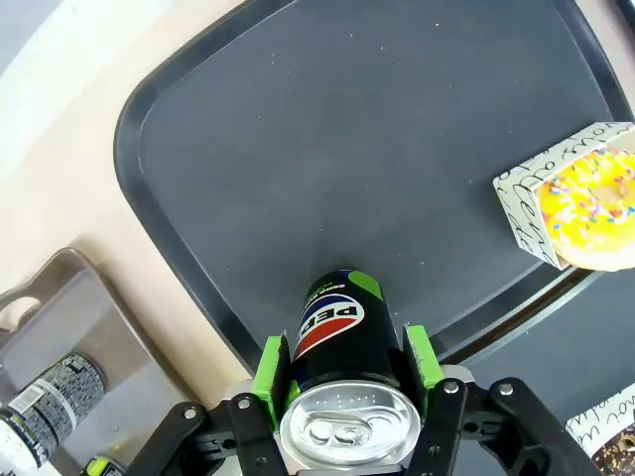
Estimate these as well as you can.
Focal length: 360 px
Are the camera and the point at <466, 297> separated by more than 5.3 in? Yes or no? Yes.
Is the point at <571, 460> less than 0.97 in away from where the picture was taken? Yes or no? No.
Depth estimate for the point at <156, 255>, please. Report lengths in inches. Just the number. 9.3
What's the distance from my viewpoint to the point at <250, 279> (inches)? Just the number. 9.2
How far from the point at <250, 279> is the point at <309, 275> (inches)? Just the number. 1.5
